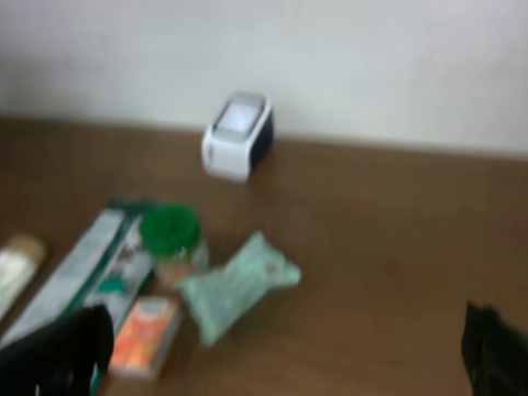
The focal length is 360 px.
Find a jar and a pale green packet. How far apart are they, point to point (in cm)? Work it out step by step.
Jar: at (174, 242), depth ≈ 38.0 cm
Pale green packet: at (222, 292), depth ≈ 37.7 cm
Difference across the image ≈ 7.3 cm
Depth difference = 38.0 − 37.7 = 0.3 cm
Distance = √(difference across the image² + depth difference²) = √(7.3² + 0.3²) = 7.3 cm
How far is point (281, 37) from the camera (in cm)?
56.3
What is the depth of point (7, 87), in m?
0.808
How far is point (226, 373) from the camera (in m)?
0.352
